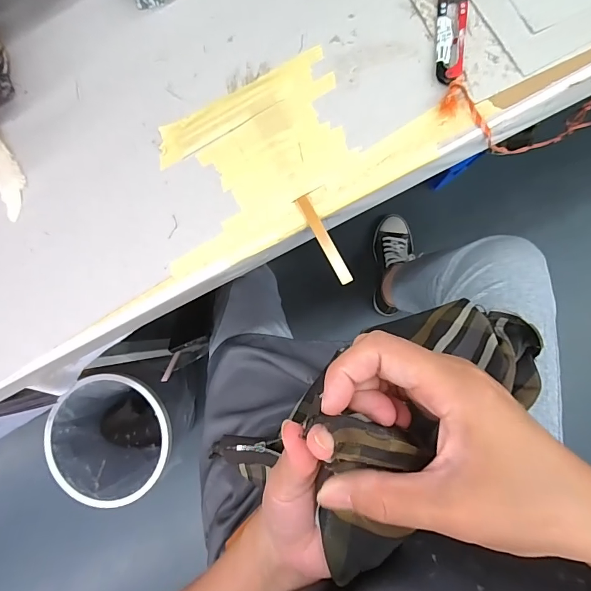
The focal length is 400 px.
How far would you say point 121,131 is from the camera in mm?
346

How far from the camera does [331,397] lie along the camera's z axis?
7.22 inches

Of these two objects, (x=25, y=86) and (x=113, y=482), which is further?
(x=113, y=482)

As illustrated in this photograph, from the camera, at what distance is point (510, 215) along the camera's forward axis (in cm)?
103.4

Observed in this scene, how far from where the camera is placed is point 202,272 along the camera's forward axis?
1.089ft

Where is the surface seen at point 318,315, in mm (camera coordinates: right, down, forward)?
(59, 52, 1060)

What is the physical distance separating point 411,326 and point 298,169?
0.155m

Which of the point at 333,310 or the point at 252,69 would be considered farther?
the point at 333,310

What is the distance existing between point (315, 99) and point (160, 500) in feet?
5.413

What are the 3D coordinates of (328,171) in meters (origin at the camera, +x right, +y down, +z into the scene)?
(0.027, -0.102, 0.324)

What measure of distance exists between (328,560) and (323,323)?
2.763 feet

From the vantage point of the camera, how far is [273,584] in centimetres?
24.5

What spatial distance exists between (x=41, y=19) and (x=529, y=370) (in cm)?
51.4

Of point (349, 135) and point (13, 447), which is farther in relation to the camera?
point (13, 447)

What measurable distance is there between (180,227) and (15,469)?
1299 millimetres

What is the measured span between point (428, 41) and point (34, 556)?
5.763 ft

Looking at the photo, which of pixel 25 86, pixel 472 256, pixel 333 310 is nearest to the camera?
pixel 25 86

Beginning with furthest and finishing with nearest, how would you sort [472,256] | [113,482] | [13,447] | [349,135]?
[13,447], [113,482], [472,256], [349,135]

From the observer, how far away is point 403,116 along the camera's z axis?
32.0 centimetres

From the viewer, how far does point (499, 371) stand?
24.4cm

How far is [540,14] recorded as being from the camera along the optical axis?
0.313 meters

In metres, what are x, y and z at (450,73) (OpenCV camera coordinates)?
(0.121, -0.173, 0.310)

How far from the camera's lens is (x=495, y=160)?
97.2 cm
